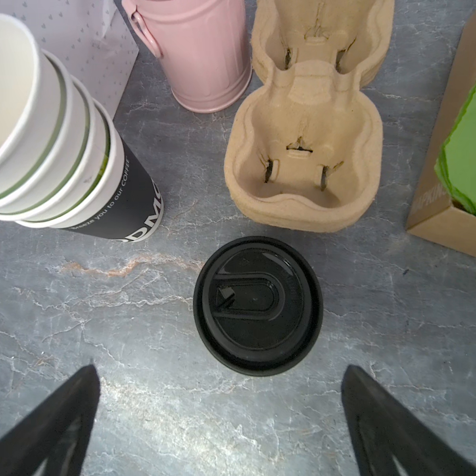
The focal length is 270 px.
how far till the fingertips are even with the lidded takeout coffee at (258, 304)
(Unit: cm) Around 7.7 cm forward.
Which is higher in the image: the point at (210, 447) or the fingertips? The fingertips are higher in the image.
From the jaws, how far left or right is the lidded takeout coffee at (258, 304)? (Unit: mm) Roughly 28 mm right.
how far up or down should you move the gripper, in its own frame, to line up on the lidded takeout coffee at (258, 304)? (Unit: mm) Move 35 mm down.
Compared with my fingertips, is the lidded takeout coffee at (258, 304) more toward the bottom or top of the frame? The lidded takeout coffee at (258, 304) is nearer the top of the frame than the fingertips.
